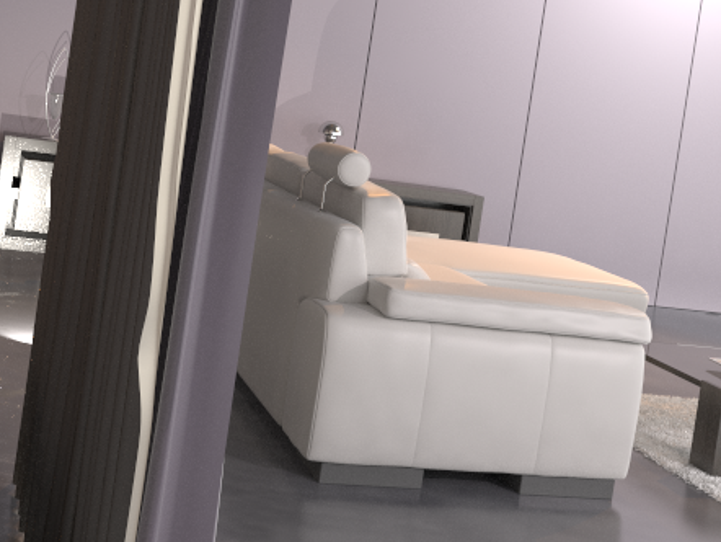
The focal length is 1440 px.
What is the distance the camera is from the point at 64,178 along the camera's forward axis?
3243 mm

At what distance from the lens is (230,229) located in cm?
210

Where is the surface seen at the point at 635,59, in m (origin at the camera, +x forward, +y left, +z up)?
(8.42, -1.63, 1.25)

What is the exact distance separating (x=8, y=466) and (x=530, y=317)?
138 centimetres

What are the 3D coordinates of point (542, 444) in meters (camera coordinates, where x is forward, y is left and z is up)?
(3.96, -0.50, -0.47)

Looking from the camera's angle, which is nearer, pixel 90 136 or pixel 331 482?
pixel 90 136

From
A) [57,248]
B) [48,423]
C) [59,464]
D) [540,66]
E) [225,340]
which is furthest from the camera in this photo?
[540,66]

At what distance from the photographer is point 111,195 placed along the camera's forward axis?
2.26 m

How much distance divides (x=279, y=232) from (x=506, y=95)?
4.11 meters

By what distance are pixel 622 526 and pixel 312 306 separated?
1004 mm

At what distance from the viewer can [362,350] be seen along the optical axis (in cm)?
379

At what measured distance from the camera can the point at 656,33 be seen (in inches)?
332

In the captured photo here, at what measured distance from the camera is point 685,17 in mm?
8452

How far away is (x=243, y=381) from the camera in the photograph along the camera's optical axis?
4979 mm

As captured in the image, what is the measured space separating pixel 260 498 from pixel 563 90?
5151 millimetres

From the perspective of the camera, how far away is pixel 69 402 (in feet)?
8.36

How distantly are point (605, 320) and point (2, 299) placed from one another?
284cm

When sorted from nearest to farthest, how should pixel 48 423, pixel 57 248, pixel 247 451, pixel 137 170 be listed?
pixel 137 170, pixel 48 423, pixel 57 248, pixel 247 451

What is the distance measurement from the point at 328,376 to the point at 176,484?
64.3 inches

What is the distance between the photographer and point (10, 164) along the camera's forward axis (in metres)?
7.22

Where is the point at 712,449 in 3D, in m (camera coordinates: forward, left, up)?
(4.47, -1.09, -0.55)

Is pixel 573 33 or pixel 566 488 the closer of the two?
pixel 566 488

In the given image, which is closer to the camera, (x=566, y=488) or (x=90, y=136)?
(x=90, y=136)
